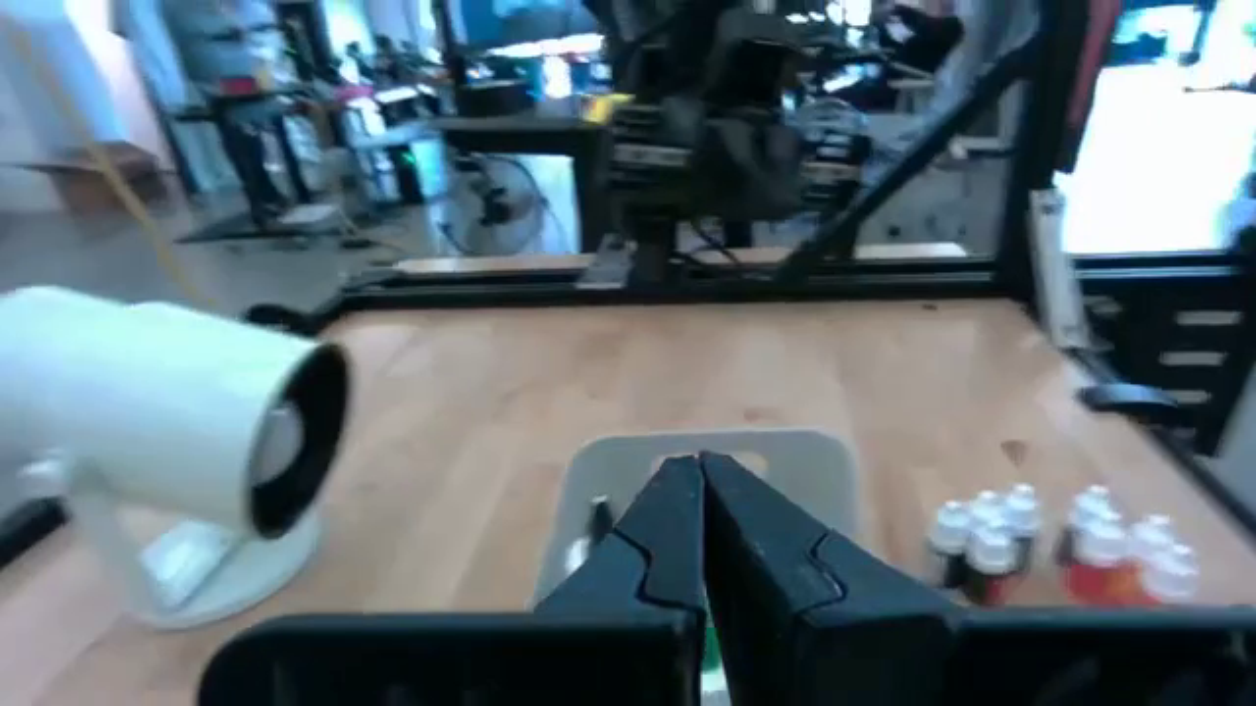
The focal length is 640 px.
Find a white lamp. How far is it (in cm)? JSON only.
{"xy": [171, 404], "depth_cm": 28.9}
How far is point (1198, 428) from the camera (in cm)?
65.6
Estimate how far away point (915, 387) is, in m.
0.500
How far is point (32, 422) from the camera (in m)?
0.286
